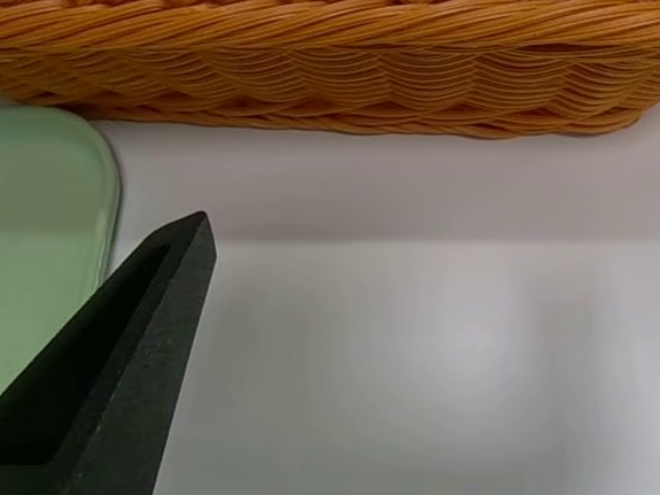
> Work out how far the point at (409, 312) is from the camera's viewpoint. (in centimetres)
About 23.1cm
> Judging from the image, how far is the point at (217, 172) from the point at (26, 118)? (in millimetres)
About 68mm
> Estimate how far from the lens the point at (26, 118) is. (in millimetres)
About 275mm
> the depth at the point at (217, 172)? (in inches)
About 10.6in
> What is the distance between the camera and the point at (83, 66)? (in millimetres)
About 226mm
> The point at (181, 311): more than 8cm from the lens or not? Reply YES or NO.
YES
